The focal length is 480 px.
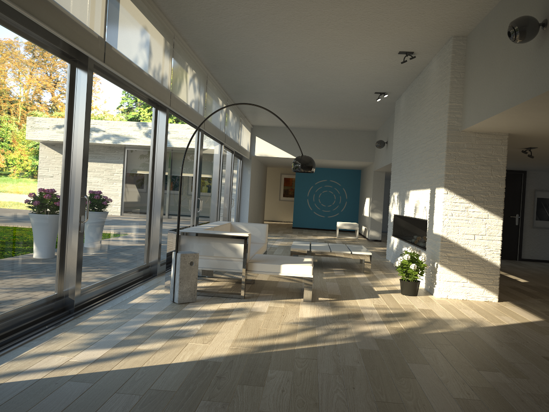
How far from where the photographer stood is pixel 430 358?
331cm

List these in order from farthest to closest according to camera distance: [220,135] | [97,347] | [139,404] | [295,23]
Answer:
[220,135]
[295,23]
[97,347]
[139,404]

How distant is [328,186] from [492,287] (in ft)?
37.2

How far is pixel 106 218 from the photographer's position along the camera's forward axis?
181 inches

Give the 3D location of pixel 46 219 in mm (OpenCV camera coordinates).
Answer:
(-1783, 151, 3717)

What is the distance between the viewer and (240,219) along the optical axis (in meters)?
13.5

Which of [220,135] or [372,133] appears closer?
[220,135]

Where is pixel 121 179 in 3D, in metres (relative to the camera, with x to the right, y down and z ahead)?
(-1.58, -0.21, 4.90)

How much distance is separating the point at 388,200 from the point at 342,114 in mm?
7485

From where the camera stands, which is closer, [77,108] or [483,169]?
[77,108]

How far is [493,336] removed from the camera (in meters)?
4.00

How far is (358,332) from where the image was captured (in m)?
3.87

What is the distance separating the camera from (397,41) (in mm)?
5809

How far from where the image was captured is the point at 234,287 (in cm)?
546

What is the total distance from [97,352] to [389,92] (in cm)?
692

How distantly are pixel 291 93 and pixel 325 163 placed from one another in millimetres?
5817

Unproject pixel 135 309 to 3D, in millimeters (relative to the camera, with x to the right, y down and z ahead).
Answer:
(-1225, 962, 4185)

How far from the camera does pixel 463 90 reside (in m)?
5.51

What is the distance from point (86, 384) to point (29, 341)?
90 cm

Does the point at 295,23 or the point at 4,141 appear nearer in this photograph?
the point at 4,141

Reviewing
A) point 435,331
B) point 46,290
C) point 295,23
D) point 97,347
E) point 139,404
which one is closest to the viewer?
point 139,404

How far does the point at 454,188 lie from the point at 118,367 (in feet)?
13.8

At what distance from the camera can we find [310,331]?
12.5ft
